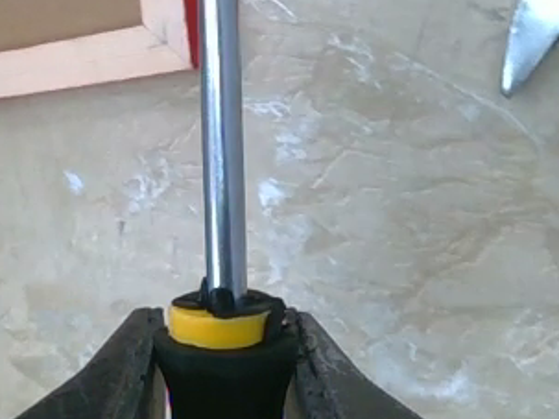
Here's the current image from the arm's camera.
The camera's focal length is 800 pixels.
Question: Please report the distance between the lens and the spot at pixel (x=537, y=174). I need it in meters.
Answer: 0.23 meters.

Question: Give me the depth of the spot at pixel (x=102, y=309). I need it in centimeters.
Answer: 29 centimeters.

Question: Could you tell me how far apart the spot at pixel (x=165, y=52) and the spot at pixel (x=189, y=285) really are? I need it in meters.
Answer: 0.08 meters.

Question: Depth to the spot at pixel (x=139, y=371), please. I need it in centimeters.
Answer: 11 centimeters.

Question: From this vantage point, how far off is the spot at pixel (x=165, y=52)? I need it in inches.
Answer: 10 inches.

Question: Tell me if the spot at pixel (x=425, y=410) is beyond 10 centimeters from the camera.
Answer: Yes.

